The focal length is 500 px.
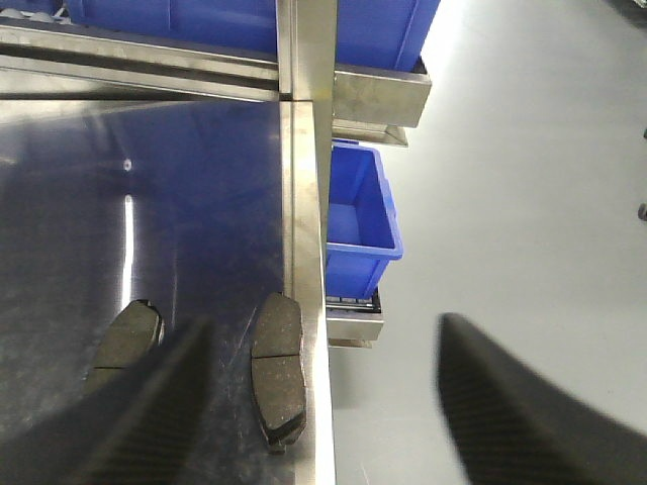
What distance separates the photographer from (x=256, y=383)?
31.8 cm

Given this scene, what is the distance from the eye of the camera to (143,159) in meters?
0.493

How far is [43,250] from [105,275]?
6.1 centimetres

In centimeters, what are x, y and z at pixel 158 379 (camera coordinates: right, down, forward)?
(-2.8, 2.7, 8.7)

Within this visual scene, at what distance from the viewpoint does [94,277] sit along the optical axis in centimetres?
38.7

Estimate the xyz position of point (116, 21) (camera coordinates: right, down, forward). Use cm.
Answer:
(-24.6, -24.7, 60.6)

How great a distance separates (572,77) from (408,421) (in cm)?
183.3

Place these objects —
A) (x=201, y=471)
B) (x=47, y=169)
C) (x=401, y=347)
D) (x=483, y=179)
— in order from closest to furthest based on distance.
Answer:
(x=201, y=471), (x=47, y=169), (x=401, y=347), (x=483, y=179)

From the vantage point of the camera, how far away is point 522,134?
1.957 m

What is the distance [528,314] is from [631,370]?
0.272 m

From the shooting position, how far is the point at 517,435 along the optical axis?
0.250 feet

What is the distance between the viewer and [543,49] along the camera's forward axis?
2.452m

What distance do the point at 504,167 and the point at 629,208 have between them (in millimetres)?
419

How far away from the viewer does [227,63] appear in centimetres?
59.4

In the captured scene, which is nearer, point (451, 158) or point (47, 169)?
point (47, 169)

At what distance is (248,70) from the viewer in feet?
1.978

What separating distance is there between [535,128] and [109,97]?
1797mm

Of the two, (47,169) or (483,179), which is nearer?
(47,169)

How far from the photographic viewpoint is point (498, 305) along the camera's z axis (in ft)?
4.593

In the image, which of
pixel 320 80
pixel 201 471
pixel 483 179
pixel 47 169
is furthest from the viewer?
pixel 483 179

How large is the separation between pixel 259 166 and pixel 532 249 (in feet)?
4.202

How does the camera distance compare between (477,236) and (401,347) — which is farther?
(477,236)

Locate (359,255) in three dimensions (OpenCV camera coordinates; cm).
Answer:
(7.3, 5.6, 96.6)
